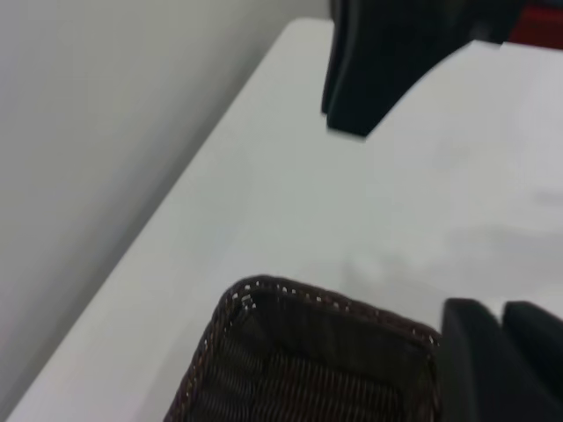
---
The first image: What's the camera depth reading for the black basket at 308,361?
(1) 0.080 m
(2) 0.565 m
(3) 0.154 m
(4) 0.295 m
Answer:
2
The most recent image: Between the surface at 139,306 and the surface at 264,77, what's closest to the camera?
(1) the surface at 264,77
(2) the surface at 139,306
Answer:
2
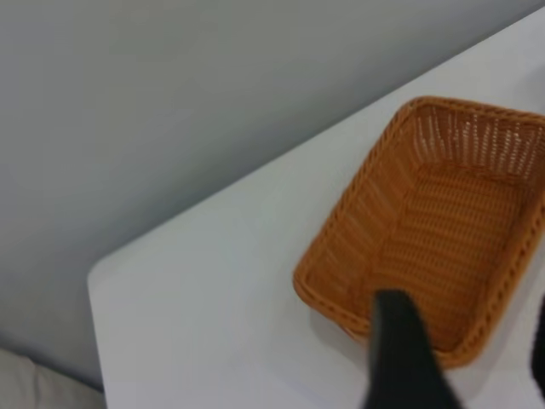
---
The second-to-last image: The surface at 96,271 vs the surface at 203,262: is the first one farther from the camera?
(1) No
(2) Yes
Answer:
2
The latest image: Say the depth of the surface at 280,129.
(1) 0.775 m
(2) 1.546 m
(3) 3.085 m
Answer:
1
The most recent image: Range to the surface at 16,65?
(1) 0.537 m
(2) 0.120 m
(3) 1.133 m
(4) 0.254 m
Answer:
1
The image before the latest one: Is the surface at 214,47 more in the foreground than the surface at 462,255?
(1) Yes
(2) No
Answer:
2
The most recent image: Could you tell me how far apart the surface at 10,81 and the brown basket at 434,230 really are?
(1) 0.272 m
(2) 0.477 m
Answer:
2
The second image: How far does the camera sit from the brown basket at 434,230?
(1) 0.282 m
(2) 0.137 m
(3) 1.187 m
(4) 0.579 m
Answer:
4
